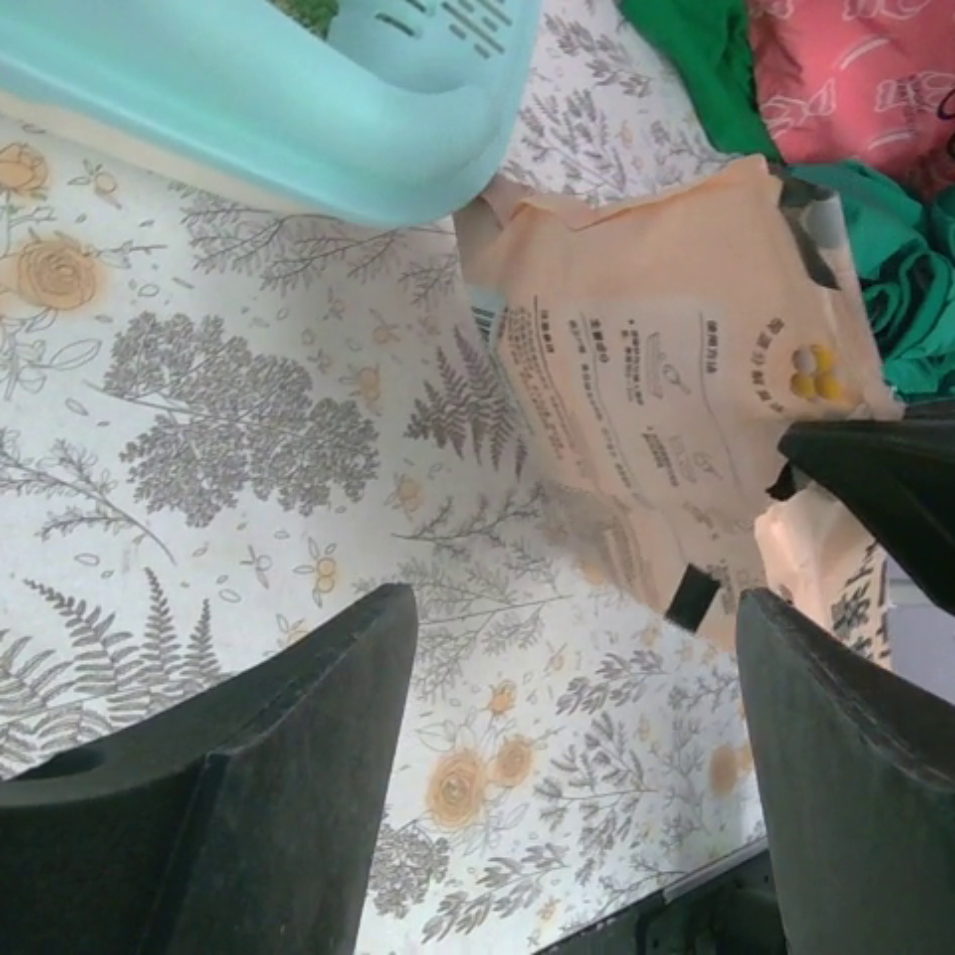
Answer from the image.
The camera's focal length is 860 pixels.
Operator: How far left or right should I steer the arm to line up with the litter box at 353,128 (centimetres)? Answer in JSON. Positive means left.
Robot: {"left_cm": 8.0}
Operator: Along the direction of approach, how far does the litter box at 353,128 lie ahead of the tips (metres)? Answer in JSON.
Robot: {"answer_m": 0.204}
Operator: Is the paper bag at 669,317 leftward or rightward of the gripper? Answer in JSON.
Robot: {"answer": "right"}
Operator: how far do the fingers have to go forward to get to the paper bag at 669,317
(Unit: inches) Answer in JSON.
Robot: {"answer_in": 6.0}
